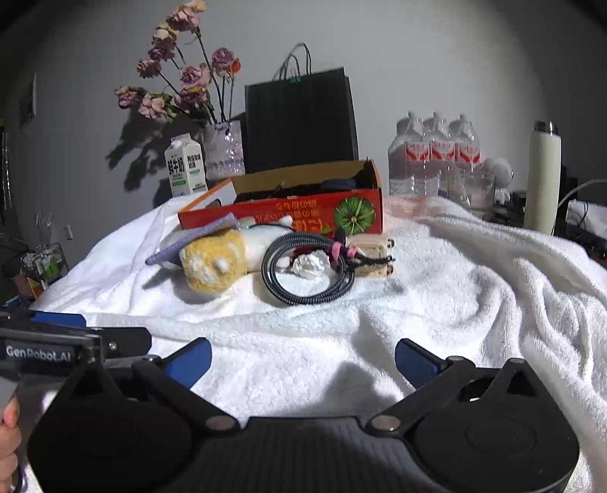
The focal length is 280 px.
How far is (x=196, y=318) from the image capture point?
0.25 metres

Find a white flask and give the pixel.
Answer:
[543,178]

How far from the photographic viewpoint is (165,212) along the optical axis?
0.51m

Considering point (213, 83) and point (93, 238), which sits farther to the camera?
point (93, 238)

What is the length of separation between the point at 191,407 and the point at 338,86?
2.022 feet

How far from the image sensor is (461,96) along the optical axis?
1.647ft

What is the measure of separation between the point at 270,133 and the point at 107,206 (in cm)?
90.1

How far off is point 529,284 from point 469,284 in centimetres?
6.5

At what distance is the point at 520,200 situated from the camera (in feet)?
1.72

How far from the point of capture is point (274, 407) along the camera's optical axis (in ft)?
0.52

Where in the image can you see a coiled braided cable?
(307, 269)

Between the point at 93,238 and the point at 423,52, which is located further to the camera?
the point at 93,238

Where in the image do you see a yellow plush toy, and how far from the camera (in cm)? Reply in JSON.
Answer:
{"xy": [214, 266], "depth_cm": 23.8}

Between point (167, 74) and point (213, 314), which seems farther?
point (167, 74)

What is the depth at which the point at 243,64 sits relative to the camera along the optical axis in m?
0.61

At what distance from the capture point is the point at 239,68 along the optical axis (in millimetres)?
455

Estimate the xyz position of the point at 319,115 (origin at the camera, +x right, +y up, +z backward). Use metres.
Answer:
(0.031, 0.340, -0.543)

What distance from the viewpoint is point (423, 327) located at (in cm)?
18.2

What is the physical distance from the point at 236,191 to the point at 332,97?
0.991 feet

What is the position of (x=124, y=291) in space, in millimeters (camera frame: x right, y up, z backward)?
(-223, -23, -297)

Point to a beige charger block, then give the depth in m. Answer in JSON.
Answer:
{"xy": [374, 250], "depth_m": 0.280}
